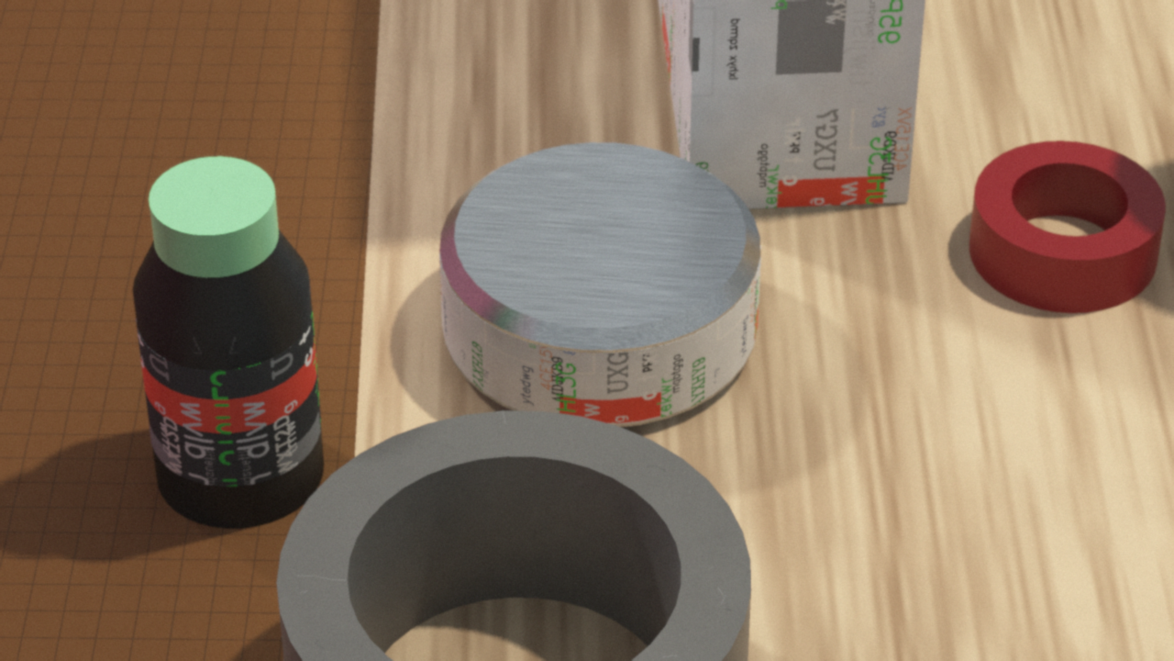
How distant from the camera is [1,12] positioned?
0.95 meters

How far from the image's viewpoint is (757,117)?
0.86 metres

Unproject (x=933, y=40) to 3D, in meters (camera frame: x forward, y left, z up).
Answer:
(0.941, -0.105, 0.088)

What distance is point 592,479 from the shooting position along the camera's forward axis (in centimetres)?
73.3

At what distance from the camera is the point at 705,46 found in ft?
2.76

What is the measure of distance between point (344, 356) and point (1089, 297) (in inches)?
7.97

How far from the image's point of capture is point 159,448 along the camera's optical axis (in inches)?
30.65

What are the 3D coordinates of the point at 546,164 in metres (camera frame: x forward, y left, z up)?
(0.838, 0.011, 0.045)

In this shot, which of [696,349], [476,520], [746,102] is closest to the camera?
[476,520]

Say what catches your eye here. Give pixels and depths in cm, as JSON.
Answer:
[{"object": "can", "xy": [600, 284], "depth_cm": 80.1}, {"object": "bottle", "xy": [227, 349], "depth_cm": 74.4}]

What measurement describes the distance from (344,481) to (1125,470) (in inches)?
8.21

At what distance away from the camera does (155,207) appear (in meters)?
0.74

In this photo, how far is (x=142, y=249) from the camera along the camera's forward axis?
867mm

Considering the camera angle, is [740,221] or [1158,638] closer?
[1158,638]

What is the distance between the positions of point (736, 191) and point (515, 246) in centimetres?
8.8

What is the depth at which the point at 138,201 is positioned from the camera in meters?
0.88

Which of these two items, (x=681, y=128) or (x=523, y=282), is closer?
(x=523, y=282)

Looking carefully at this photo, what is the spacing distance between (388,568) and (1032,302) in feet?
0.69
